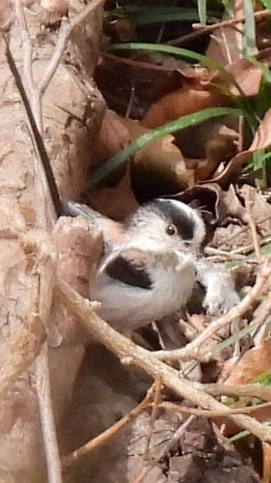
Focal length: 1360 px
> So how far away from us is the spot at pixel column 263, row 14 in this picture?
619 mm
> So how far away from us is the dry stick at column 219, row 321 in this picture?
453 mm
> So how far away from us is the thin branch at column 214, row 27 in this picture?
621 mm
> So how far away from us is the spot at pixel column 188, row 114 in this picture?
602 mm
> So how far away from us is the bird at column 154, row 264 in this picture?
523 mm
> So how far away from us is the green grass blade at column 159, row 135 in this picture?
578 mm
